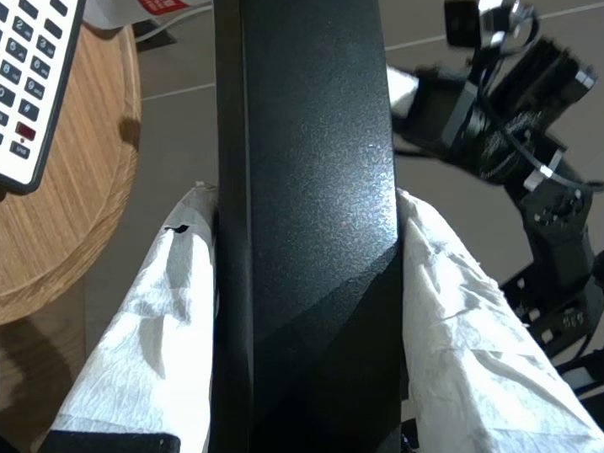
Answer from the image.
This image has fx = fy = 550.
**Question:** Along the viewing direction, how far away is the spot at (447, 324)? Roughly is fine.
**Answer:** 8 cm.

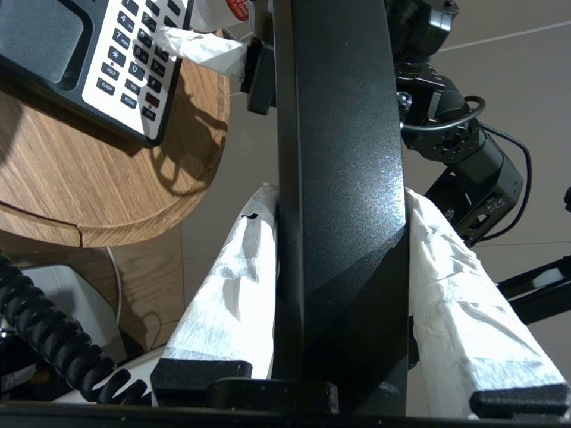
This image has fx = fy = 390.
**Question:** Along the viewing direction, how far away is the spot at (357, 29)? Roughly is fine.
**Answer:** 10 cm.

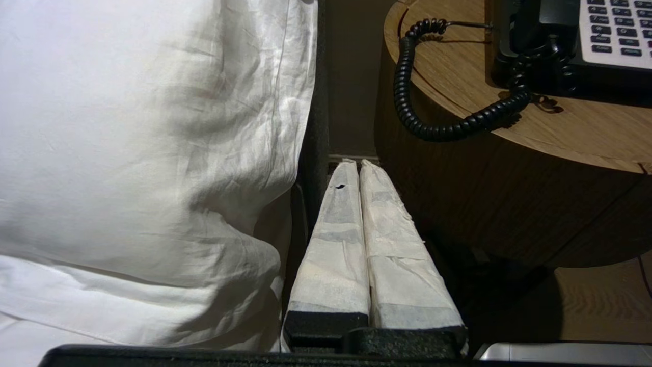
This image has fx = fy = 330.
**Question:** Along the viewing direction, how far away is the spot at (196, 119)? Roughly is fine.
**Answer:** 24 cm.

